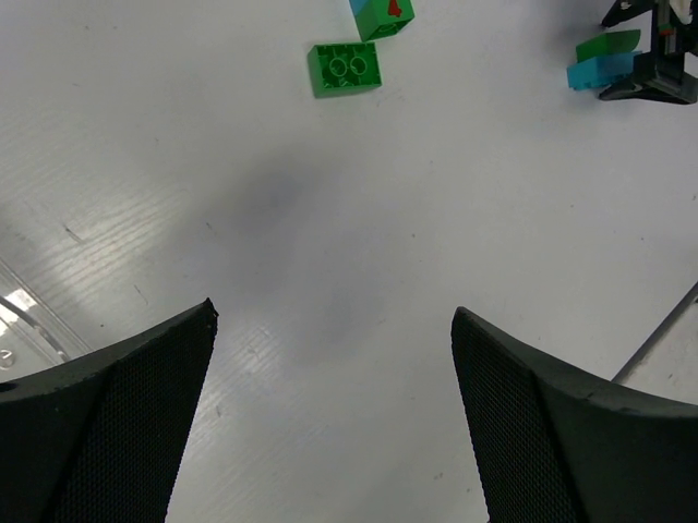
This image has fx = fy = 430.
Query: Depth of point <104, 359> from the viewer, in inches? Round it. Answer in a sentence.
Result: Point <104, 359> sits 4 in from the camera.
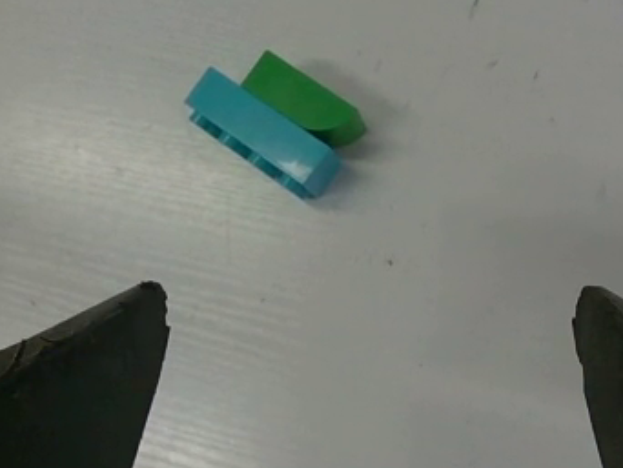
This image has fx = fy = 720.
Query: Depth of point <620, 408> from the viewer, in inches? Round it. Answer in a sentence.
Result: Point <620, 408> sits 5 in from the camera.
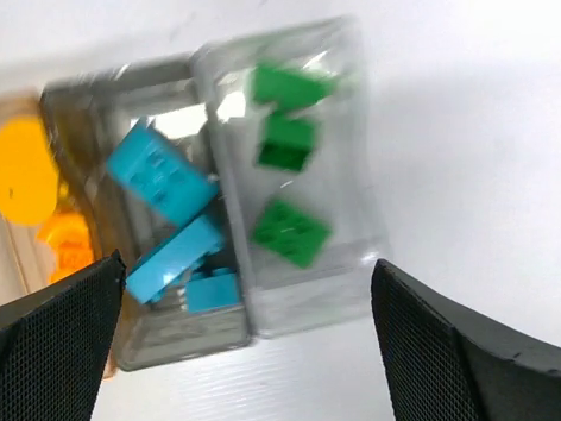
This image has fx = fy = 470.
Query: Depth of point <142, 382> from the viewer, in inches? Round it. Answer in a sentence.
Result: Point <142, 382> sits 13 in from the camera.
